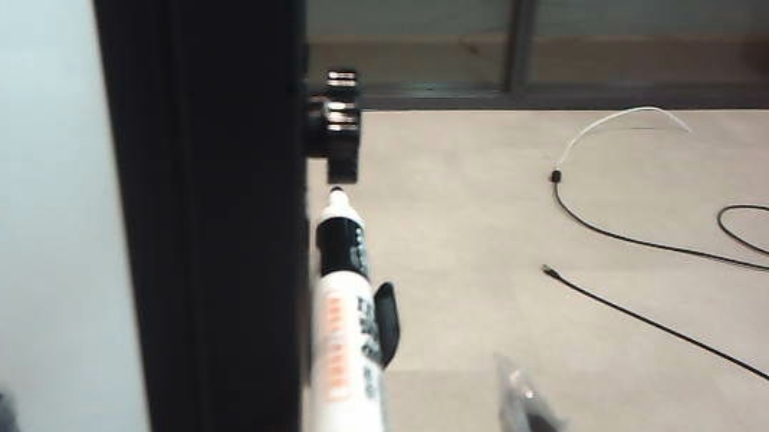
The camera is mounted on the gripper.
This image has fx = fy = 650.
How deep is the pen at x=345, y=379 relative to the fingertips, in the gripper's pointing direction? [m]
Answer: 0.022 m
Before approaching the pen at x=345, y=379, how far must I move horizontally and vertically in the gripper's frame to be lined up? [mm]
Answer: right 14 mm, then down 22 mm
